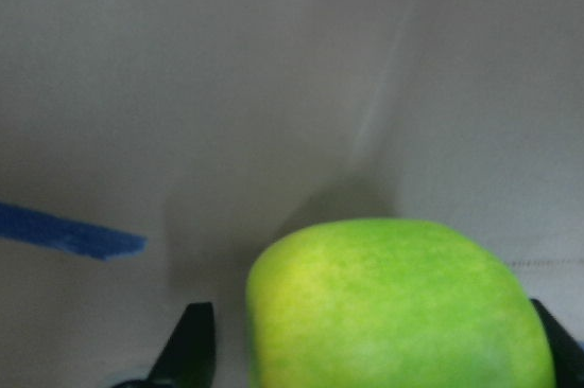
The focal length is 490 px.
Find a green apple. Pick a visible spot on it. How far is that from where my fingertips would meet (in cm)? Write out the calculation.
Where the fingertips would meet: at (359, 311), depth ≈ 16.0 cm
Green apple: at (364, 302), depth ≈ 12.1 cm
Forward = object depth - fingertip depth = 12.1 - 16.0 = -3.9 cm
Right of the fingertips ≈ -0.2 cm
Down from the fingertips ≈ -1.6 cm
Total distance = √(forward² + right² + down²) = √((-3.9)² + (-0.2)² + (-1.6)²) = 4.2 cm
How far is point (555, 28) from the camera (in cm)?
16.0
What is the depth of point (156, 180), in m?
0.143
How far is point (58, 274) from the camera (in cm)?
14.4
